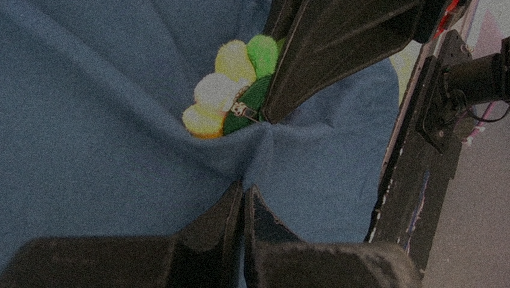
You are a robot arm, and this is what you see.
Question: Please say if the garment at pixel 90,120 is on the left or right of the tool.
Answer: Left

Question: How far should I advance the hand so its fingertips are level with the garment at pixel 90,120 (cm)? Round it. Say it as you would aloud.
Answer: Four centimetres

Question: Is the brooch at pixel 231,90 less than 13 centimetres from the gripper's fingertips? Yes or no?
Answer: Yes

